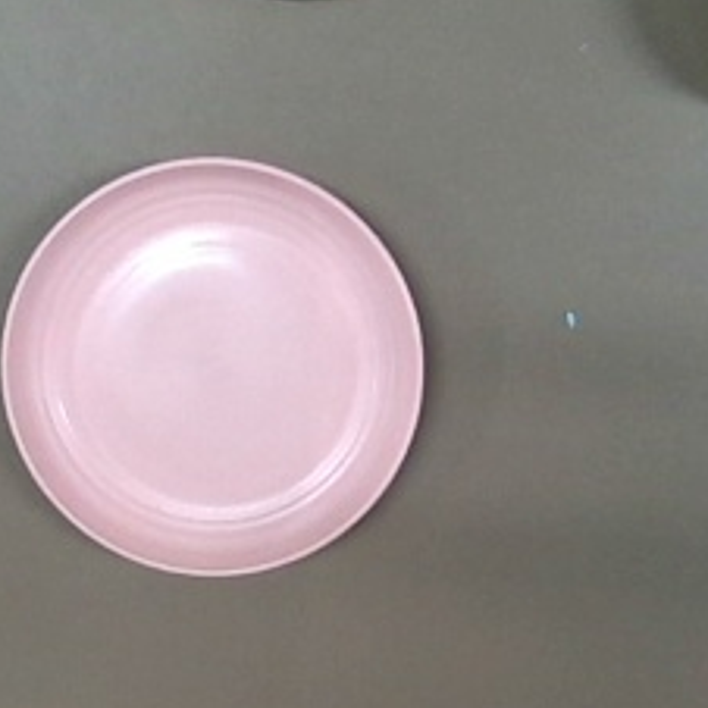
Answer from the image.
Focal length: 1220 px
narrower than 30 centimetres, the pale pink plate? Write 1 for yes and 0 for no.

1

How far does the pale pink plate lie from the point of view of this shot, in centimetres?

The camera is 59.2 centimetres from the pale pink plate.

